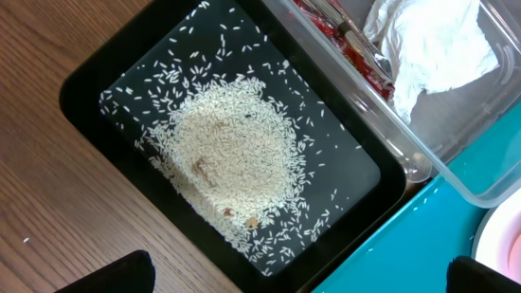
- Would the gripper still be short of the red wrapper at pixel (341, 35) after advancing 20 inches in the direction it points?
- nope
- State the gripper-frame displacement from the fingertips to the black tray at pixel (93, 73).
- 7.2 inches left, 0.9 inches up, 7.9 inches forward
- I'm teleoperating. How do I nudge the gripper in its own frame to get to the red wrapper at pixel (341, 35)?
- 1.3 inches right, 2.0 inches up, 8.2 inches forward
